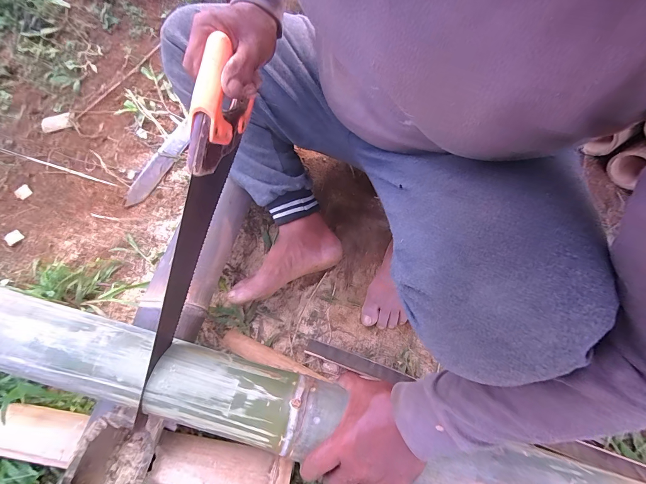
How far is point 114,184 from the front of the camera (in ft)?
2.211

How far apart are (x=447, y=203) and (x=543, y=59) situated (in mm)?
113

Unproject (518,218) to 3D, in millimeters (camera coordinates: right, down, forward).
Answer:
(125, -15, 194)

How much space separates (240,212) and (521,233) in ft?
1.478

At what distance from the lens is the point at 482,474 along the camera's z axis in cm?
33.0

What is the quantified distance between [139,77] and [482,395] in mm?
924

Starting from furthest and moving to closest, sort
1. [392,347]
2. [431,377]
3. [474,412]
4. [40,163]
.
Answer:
[40,163], [392,347], [431,377], [474,412]

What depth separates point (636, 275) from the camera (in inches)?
6.55

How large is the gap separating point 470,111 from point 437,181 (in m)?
0.082

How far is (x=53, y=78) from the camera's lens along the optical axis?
2.375ft

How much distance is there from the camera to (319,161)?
67.3 centimetres

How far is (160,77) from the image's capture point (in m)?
0.710

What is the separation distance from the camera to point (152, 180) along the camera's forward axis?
0.650 metres

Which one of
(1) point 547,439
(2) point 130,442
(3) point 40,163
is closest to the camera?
(1) point 547,439

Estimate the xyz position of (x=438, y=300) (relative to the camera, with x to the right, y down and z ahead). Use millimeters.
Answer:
(76, 39, 200)

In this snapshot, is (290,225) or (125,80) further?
(125,80)

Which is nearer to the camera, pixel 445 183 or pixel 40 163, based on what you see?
pixel 445 183

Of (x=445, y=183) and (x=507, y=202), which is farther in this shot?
(x=445, y=183)

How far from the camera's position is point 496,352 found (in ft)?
0.605

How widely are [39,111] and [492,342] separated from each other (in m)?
1.006

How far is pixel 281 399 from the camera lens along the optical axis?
34.6cm

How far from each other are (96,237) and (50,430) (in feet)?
1.126

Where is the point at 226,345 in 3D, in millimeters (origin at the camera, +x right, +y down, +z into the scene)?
(-177, 189, 552)
